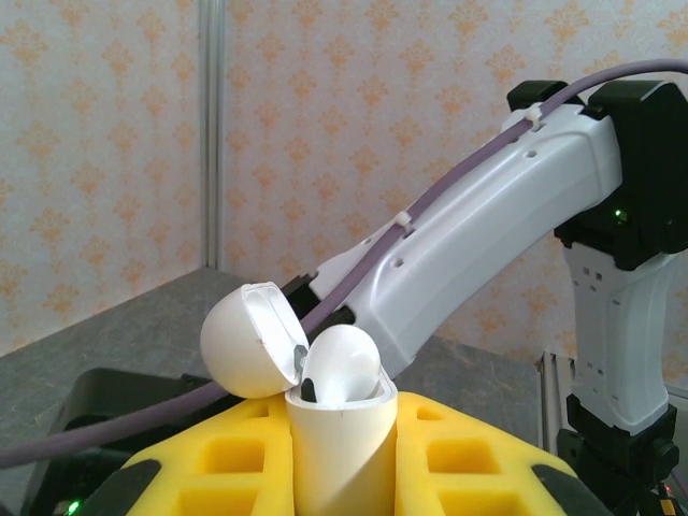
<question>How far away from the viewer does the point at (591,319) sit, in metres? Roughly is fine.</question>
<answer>0.35 metres.</answer>
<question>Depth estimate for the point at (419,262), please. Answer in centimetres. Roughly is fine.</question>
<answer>21 centimetres.</answer>
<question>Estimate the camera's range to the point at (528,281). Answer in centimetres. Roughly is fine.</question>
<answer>73 centimetres.</answer>
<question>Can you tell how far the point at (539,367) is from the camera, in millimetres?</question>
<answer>734 millimetres.</answer>
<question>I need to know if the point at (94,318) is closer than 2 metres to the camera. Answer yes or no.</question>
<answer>Yes.</answer>
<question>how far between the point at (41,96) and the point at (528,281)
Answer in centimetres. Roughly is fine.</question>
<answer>80 centimetres.</answer>
